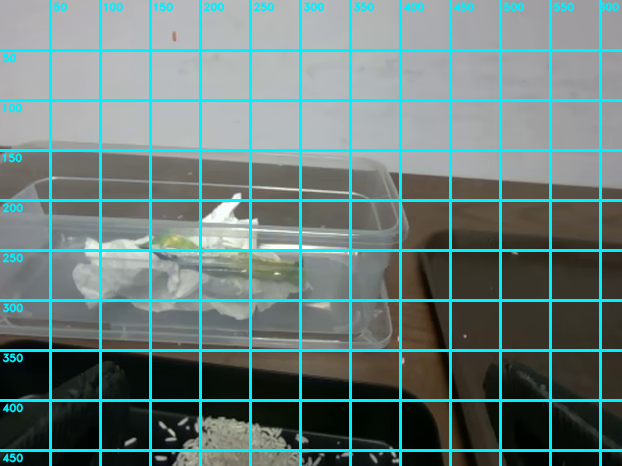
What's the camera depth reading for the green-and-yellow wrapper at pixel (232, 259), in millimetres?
282mm.
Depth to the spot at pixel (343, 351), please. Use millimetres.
318mm.
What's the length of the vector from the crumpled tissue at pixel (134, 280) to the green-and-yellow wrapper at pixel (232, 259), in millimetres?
75mm.
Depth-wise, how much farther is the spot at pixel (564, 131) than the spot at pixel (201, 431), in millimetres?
329mm.
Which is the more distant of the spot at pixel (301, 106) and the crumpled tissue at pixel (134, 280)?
The spot at pixel (301, 106).
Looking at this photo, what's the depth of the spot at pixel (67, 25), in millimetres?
531mm.
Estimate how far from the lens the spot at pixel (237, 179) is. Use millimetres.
393mm.
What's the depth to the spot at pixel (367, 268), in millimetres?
289mm.
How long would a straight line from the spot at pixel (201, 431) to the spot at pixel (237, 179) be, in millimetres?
221mm.
